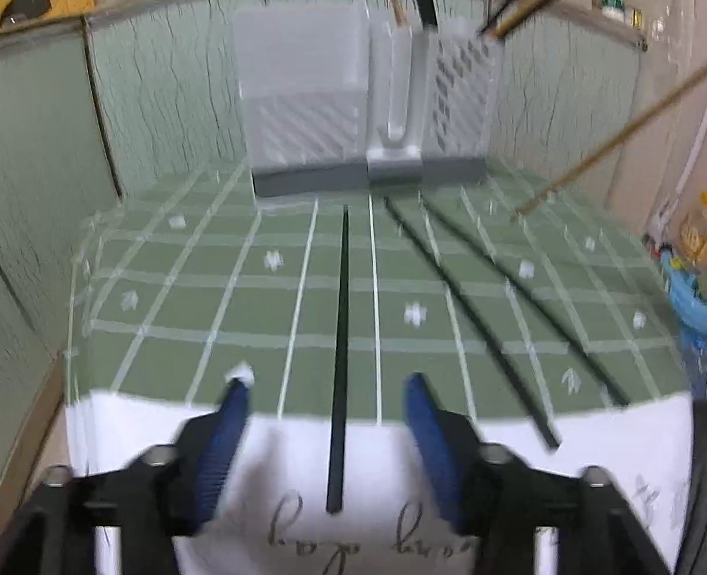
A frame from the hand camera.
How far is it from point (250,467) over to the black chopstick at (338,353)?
7.9 centimeters
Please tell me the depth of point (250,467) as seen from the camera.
14.1 centimeters
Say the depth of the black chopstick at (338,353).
19.6 centimeters
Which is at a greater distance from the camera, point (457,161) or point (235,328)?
point (457,161)
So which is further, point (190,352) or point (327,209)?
point (327,209)
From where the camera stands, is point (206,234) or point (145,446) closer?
point (145,446)
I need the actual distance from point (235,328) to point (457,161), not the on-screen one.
26.2 centimeters
